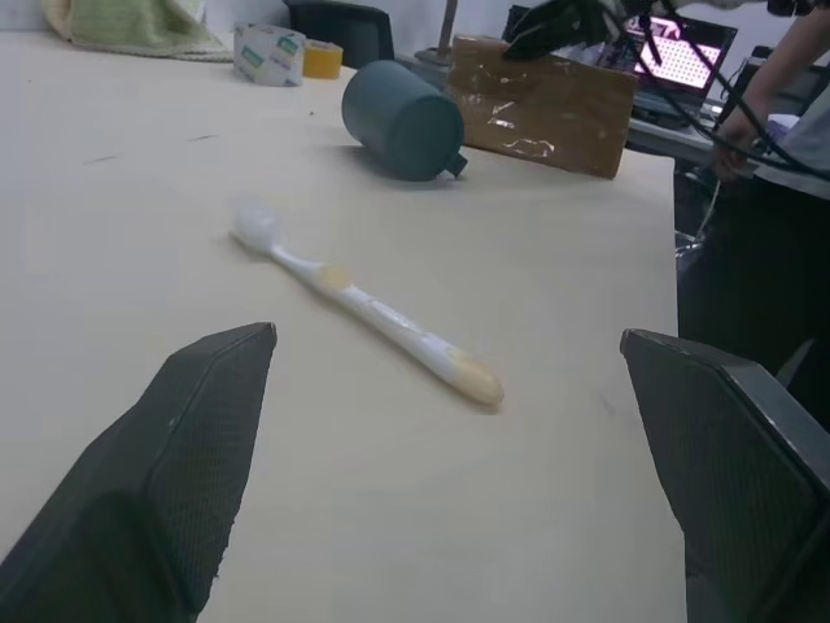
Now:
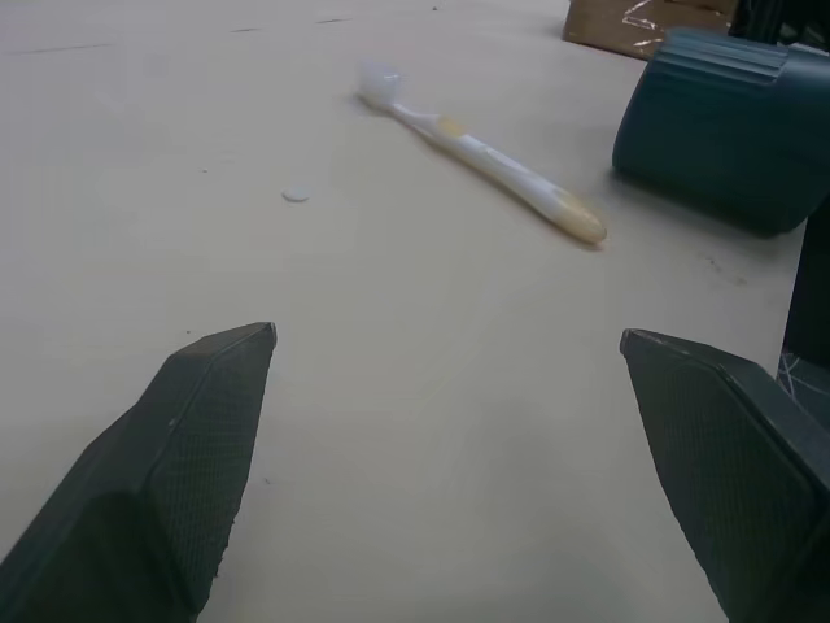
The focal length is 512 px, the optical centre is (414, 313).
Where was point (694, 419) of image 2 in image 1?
on the gripper
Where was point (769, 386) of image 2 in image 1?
on the gripper
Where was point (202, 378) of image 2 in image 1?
on the gripper
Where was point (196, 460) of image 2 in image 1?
on the gripper
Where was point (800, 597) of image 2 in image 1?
on the gripper
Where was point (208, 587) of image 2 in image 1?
on the gripper
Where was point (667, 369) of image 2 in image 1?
on the gripper
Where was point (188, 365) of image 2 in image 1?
on the gripper
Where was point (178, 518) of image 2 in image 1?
on the gripper
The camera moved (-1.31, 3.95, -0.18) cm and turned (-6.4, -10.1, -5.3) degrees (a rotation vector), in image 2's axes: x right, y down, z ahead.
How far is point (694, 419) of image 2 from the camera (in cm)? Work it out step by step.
Same point in image 1: it moves with the camera, so can't triangulate
Depth by eye ~ 7.5 cm
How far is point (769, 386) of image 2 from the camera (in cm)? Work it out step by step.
Same point in image 1: it moves with the camera, so can't triangulate
Depth by eye ~ 7.0 cm
